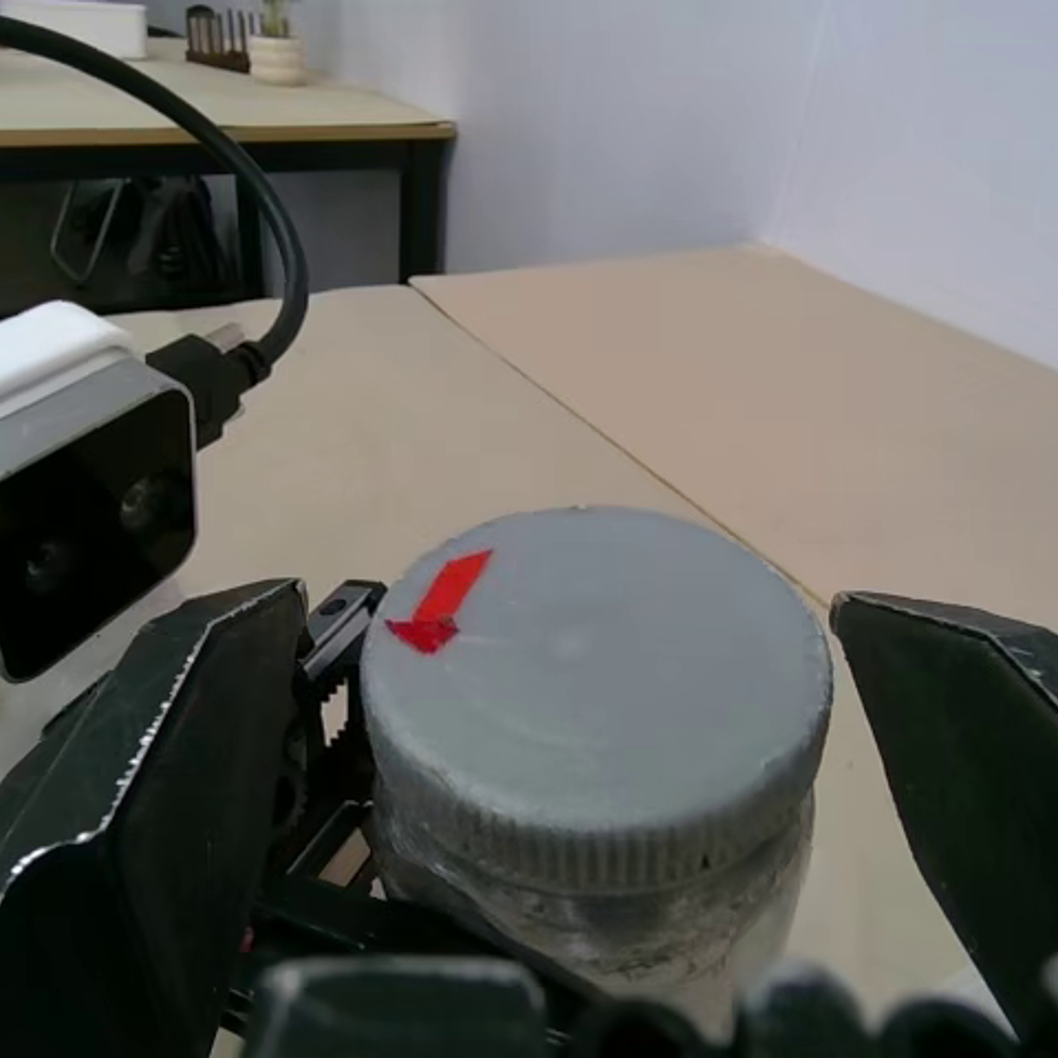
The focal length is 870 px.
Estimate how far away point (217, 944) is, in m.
0.07
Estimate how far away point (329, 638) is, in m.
0.16
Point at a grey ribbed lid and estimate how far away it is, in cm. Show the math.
Location: (616, 726)
Edge pixels: (364, 700), (829, 700)
Apparent size = 829 - 364 = 465 px
Actual size ≈ 4.4 cm
Distance from the camera = focal length * actual size / apparent size = 870 * 4.4 / 465 = 8.2 cm
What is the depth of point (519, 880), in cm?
7.5
